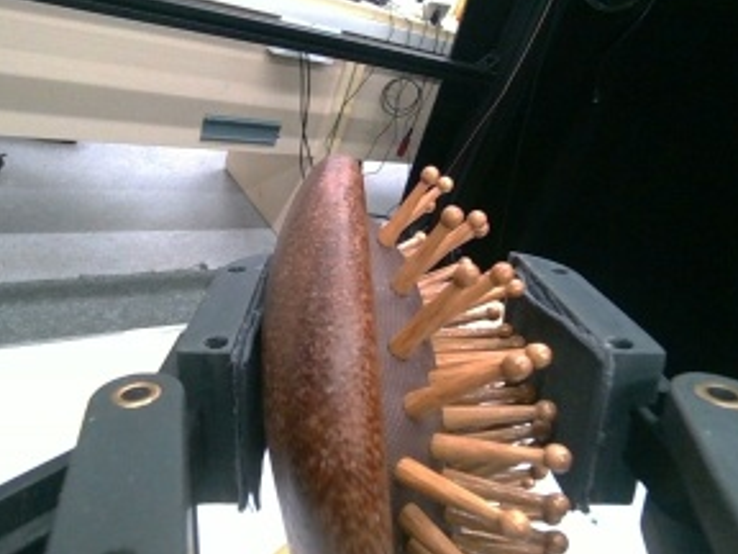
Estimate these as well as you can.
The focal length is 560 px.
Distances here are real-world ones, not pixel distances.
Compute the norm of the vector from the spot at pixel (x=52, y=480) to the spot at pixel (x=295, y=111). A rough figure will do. Around 1.5 m
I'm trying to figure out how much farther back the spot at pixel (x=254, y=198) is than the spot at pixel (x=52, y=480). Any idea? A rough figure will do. Around 1.8 m
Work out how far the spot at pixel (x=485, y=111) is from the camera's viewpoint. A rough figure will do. Around 1.3 m
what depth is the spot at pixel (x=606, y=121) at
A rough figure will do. Around 1.3 m
